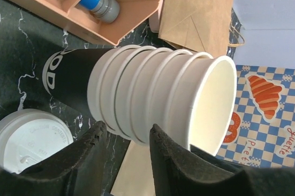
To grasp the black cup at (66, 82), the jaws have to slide left.
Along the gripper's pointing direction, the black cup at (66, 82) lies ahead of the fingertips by 72 mm.
